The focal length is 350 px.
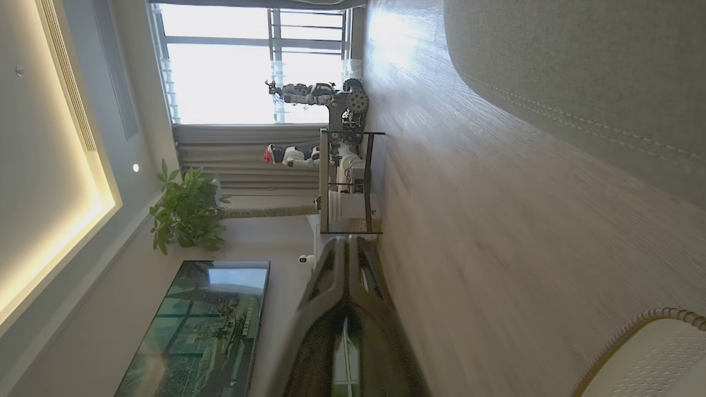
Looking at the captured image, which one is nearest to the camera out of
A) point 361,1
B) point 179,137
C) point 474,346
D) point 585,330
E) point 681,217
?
point 681,217

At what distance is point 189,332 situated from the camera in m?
2.24

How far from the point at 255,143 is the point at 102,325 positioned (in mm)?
2207

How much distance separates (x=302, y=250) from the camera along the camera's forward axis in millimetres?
3097

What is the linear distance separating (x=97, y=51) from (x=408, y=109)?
3126mm

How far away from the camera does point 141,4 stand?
130.17 inches

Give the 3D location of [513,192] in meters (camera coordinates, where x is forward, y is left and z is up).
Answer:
(0.870, -0.394, 0.014)

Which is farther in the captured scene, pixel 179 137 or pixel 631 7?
pixel 179 137

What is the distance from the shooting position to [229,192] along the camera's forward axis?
3.99m

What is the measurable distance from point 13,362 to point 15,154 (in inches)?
57.09

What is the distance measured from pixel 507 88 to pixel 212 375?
2205mm

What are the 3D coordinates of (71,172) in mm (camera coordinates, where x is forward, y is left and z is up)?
(2967, 2479, 230)

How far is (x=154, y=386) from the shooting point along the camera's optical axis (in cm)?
191.8

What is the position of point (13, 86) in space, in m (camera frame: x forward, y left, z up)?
(2.393, 2.472, 0.816)

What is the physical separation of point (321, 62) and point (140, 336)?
3.01m

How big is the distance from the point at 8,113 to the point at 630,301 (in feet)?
11.52

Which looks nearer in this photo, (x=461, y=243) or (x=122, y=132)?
(x=461, y=243)

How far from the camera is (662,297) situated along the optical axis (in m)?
0.49

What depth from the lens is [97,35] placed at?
124.27 inches

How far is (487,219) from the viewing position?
1015mm

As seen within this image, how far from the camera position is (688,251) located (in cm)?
45.2

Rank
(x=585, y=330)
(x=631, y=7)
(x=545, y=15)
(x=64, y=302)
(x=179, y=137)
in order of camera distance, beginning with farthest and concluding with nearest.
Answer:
(x=179, y=137) → (x=64, y=302) → (x=585, y=330) → (x=545, y=15) → (x=631, y=7)

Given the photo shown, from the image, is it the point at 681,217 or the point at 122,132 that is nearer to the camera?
the point at 681,217
